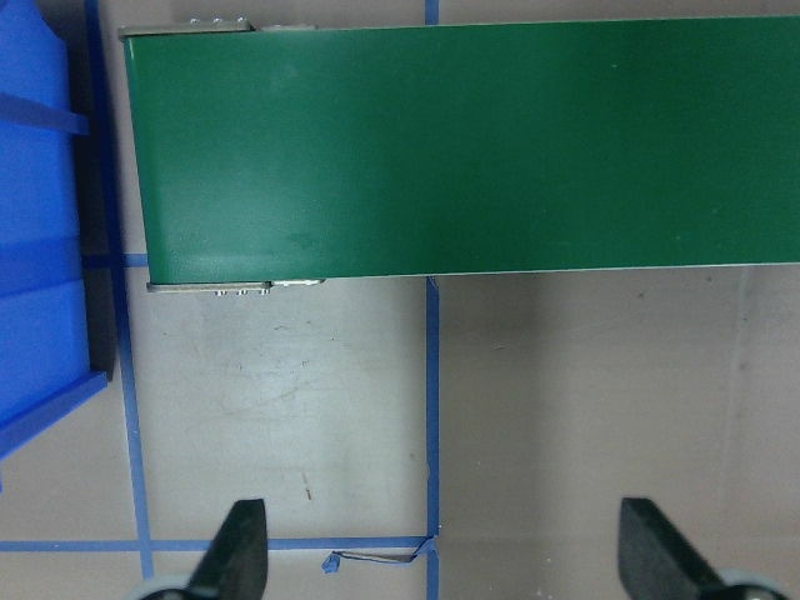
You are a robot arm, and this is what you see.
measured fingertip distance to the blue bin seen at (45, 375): 13.4 inches
